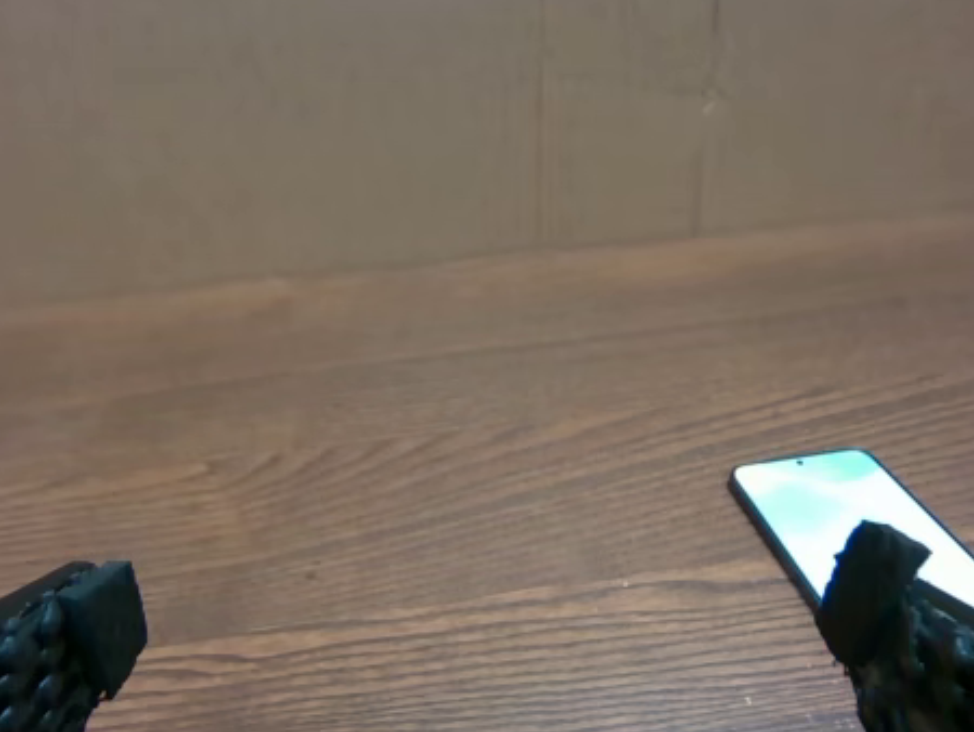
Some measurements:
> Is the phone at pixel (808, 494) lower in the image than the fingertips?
No.
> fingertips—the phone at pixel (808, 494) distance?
~29.6 cm.
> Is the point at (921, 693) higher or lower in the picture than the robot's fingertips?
Lower.
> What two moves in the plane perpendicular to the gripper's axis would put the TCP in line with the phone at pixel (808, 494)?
Right by 16.7 cm, down by 13.7 cm.
